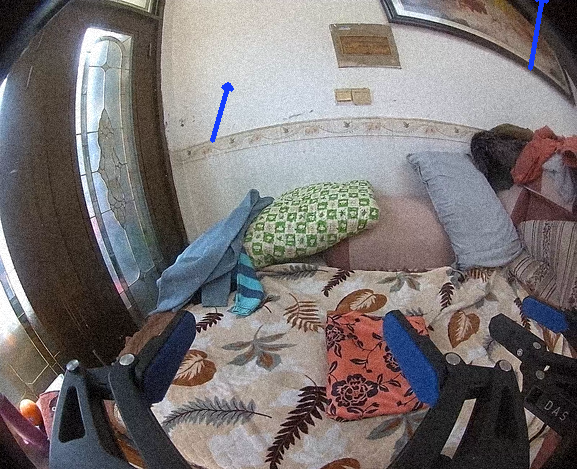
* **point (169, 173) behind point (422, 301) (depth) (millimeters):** 530
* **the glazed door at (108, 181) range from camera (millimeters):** 730
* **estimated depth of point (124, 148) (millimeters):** 789
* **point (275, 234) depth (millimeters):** 788
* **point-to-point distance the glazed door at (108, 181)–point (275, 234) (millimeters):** 818
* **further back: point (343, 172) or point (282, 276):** point (343, 172)
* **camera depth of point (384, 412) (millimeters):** 278
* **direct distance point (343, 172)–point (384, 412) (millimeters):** 1001
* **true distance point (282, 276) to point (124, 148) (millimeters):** 985
